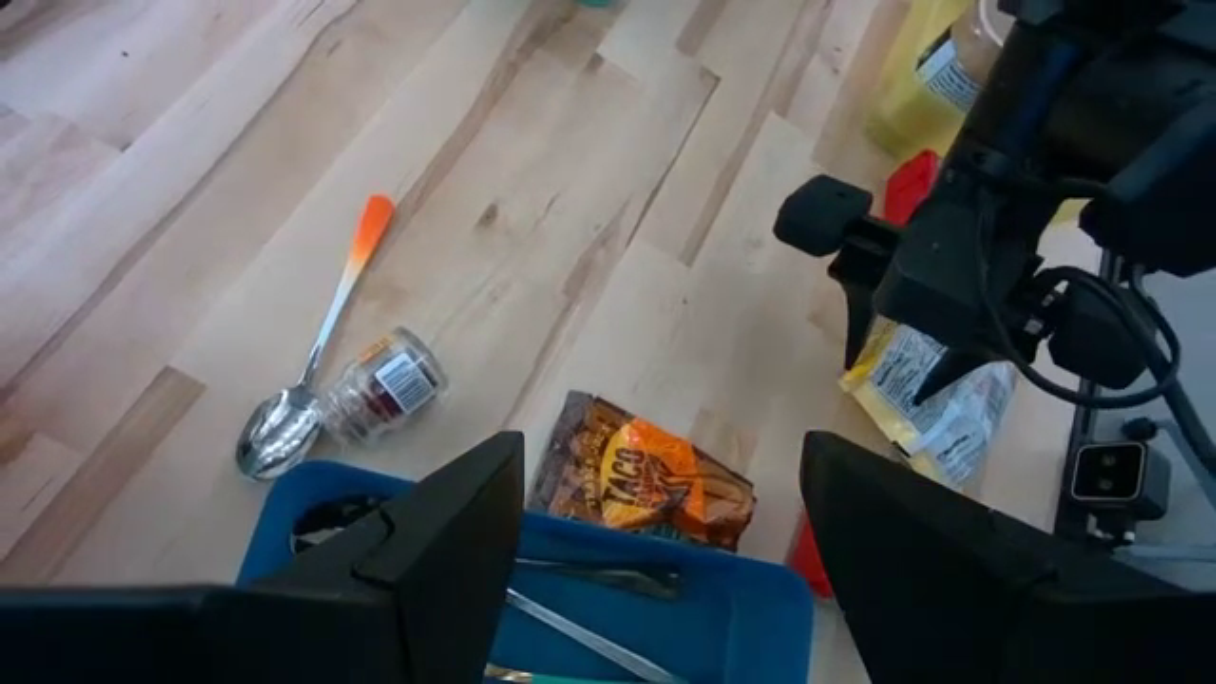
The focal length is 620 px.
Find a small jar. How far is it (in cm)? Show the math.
Pixel: (394, 379)
Opposite edges: (330, 430), (431, 350)
Size in the image = √((431 − 330)² + (430 − 350)²) = 129 px
True size ≈ 6.0 cm
Depth = focal length × true size / size in the image = 620 × 6.0 / 129 = 28.8 cm
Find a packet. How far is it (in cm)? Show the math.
Pixel: (627, 477)
Opposite edges: (547, 447), (751, 514)
Size in the image = √((751 − 547)² + (514 − 447)²) = 215 px
True size ≈ 11.8 cm
Depth = focal length × true size / size in the image = 620 × 11.8 / 215 = 34.0 cm
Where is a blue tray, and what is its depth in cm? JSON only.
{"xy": [728, 635], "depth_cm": 34.7}
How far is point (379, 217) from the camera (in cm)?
35.5
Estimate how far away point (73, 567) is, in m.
0.275
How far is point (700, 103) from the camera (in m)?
0.448
